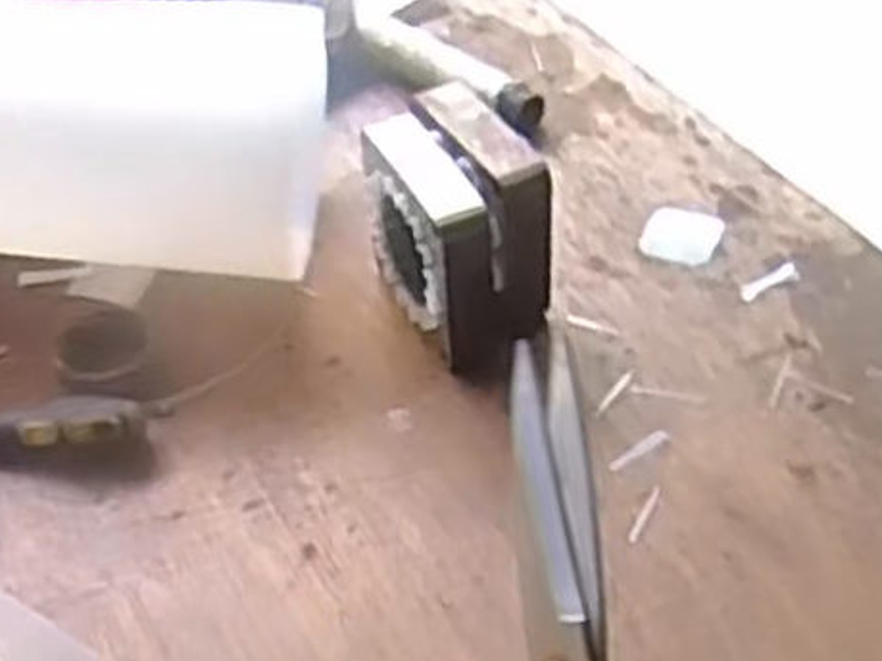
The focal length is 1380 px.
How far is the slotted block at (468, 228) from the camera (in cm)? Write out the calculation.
Endpoints: (443, 83), (486, 371)
Physical span ≈ 11.4 cm
Span in the image = sqrt((486 - 443)^2 + (371 - 83)^2) = 291 px
Distance from the camera = focal length * physical span / span in the image = 1380 * 11.4 / 291 = 54.1 cm
